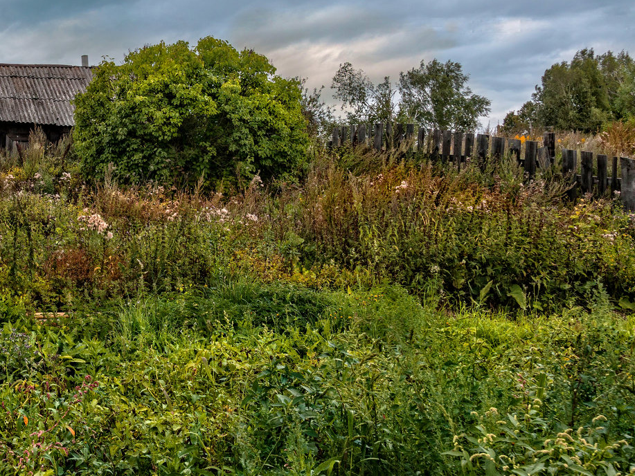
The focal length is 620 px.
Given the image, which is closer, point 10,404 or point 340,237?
point 10,404

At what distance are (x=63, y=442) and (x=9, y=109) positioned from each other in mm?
21174

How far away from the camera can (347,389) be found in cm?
269

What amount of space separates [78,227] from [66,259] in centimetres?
99

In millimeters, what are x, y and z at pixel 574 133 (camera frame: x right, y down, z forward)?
(6956, -2845, 17071)

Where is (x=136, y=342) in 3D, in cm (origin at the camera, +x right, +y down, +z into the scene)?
(-116, 67, 391)

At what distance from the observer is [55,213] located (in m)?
8.02

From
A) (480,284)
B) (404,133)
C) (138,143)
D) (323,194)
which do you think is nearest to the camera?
(480,284)

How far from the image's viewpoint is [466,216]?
6.77 m

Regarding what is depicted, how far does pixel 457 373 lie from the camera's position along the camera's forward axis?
10.1 feet

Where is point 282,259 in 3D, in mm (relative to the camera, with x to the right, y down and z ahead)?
(-373, 226, 6586)

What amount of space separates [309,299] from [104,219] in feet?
13.2

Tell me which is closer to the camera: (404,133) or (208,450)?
(208,450)

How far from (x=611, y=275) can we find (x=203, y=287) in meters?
4.33

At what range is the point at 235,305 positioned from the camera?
4609 mm

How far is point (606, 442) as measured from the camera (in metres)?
2.39

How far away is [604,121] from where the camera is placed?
24346 mm

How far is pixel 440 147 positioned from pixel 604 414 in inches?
404

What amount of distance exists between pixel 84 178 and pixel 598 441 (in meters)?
11.2

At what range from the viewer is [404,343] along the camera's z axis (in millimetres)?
3126

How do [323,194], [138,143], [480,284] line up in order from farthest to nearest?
[138,143] > [323,194] > [480,284]

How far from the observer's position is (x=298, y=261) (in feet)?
22.1
